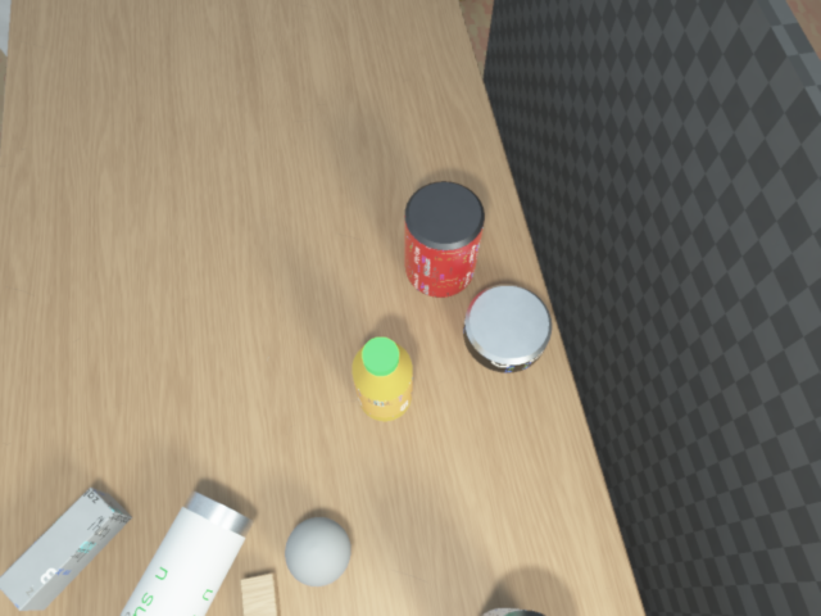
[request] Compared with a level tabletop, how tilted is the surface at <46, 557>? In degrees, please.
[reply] 0
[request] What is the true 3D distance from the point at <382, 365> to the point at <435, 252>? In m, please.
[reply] 0.12
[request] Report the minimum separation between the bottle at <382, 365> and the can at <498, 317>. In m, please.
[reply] 0.07
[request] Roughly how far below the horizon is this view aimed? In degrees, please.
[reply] 66
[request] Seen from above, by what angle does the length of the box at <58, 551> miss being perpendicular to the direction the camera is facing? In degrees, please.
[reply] 50
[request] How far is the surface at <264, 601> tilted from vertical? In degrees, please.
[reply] 90
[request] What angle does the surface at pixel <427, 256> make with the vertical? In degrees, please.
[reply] 0
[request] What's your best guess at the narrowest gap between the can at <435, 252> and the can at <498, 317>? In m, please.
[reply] 0.02
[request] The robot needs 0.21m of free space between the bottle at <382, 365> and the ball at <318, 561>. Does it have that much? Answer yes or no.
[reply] no
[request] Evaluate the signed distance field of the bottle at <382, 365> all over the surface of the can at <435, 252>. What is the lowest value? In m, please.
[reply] 0.09
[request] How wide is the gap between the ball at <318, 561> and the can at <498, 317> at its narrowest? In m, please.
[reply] 0.20
